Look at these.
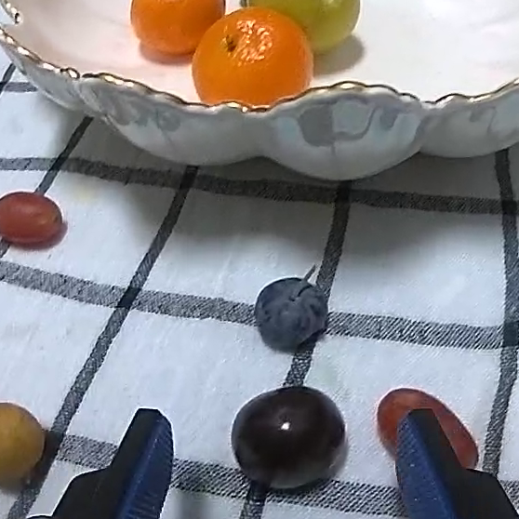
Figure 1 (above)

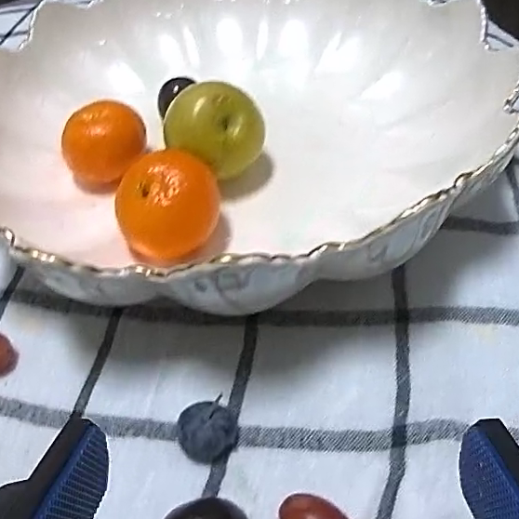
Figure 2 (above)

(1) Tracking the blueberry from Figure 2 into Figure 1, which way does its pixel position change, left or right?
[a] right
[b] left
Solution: [a]
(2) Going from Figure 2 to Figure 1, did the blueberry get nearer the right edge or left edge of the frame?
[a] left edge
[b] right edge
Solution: [b]
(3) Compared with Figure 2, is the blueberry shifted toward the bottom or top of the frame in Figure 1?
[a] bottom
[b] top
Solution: [b]
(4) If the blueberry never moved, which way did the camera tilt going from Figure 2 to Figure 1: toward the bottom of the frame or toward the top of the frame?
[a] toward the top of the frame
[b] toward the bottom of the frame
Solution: [b]
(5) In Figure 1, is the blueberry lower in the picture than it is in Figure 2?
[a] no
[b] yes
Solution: [a]
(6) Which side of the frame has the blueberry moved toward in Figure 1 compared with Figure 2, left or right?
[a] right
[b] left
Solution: [a]
